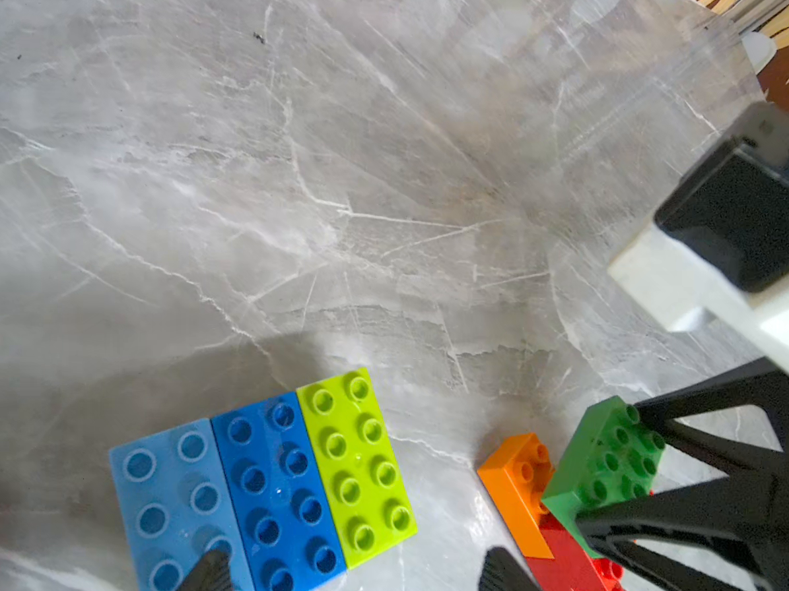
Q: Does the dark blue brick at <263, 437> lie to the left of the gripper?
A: yes
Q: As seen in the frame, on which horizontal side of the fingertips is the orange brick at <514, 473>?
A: right
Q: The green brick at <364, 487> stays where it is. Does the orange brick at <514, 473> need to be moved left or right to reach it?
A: left
